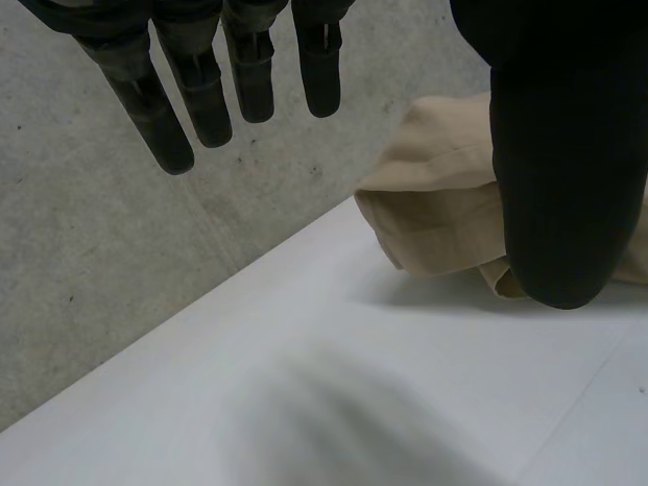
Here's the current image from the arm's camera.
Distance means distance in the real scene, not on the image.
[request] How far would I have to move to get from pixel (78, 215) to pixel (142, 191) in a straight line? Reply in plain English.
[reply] The estimated distance from pixel (142, 191) to pixel (78, 215) is 8.8 cm.
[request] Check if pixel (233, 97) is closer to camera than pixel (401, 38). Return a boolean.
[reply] true
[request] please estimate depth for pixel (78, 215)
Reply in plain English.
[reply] The camera is separated from pixel (78, 215) by 55.7 cm.
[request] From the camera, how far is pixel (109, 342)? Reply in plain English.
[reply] In camera coordinates, pixel (109, 342) has a depth of 58.3 cm.
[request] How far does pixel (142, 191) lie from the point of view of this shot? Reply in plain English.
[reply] Seen from the camera, pixel (142, 191) lies at a depth of 59.5 cm.
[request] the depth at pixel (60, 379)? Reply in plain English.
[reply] Looking through the camera, pixel (60, 379) is about 55.5 cm away.
